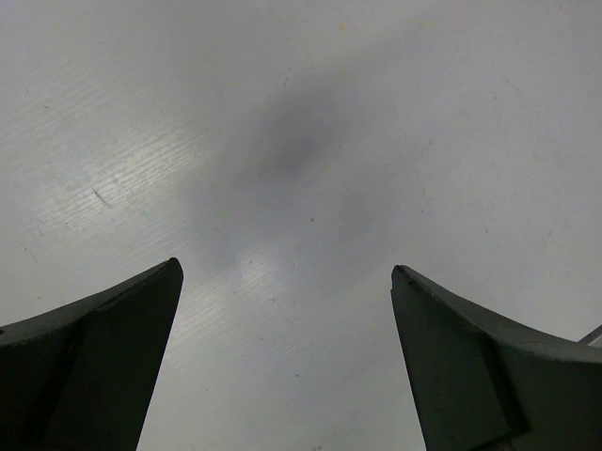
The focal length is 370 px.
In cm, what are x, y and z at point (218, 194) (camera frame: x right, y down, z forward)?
(-6.3, -2.6, 28.6)

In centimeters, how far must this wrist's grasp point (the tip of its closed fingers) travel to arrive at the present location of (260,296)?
16.8

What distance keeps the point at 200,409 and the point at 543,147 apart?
39.4 cm

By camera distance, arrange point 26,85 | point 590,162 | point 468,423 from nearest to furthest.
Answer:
point 468,423
point 26,85
point 590,162

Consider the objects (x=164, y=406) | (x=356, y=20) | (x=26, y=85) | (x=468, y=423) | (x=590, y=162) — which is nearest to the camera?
(x=468, y=423)

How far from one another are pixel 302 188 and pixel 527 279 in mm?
253

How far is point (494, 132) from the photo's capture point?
1.079 ft

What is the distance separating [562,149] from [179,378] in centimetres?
41.0

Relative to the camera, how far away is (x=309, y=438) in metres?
0.35

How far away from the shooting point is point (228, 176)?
285 millimetres

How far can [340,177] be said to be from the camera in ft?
1.00

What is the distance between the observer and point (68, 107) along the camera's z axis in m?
0.25

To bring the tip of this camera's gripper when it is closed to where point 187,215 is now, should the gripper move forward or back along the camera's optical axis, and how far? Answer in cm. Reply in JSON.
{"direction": "forward", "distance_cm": 13.5}

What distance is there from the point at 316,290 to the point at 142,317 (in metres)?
0.22

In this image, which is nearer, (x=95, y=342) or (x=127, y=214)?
(x=95, y=342)

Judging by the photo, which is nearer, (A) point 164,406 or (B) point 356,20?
(B) point 356,20

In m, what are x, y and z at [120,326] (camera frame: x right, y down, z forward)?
(-0.049, 0.027, 0.100)

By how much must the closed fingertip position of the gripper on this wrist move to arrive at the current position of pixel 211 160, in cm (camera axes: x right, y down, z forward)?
(-6.1, -6.9, 13.1)

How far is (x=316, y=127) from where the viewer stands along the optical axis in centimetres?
29.3

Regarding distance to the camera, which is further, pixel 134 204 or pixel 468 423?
pixel 134 204

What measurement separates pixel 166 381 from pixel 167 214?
0.467ft

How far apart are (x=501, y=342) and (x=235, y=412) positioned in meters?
0.31

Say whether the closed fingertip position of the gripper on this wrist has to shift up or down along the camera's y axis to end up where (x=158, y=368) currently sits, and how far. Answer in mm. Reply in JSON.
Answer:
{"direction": "down", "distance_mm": 32}

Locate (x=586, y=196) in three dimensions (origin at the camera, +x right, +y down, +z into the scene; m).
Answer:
(0.289, -0.031, 0.367)

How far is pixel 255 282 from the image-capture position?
307 mm

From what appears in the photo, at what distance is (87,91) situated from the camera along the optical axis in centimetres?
25.3

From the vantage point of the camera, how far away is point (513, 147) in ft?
1.10
